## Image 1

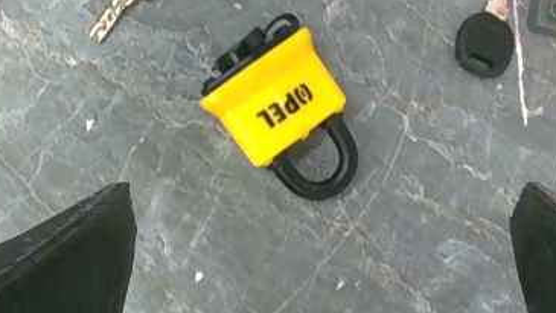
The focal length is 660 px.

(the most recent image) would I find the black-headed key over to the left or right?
Right.
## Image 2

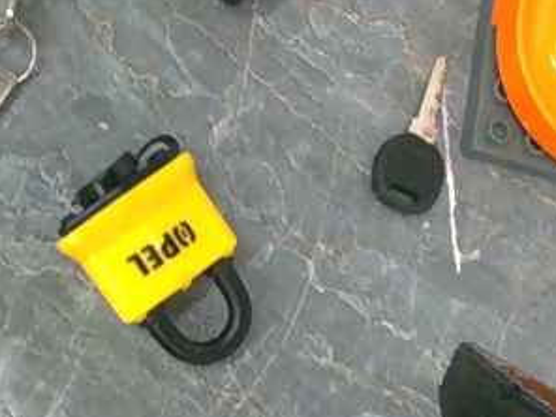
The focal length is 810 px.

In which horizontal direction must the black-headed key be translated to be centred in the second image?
Left.
